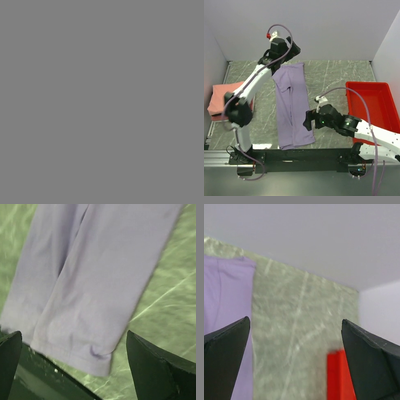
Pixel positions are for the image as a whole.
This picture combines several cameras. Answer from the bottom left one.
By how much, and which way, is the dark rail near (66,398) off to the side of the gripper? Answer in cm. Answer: Looks like 1.6 cm left.
